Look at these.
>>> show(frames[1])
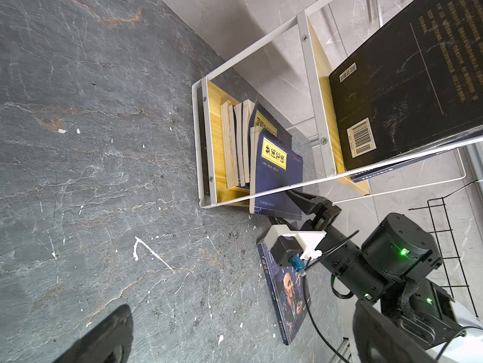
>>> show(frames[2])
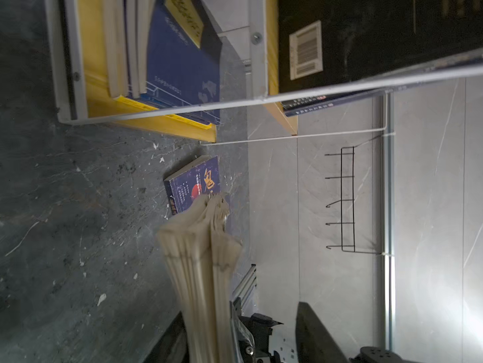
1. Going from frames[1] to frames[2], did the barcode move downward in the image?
no
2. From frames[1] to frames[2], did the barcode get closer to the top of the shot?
yes
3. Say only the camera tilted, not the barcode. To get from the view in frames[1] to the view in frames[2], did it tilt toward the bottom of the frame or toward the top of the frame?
toward the bottom of the frame
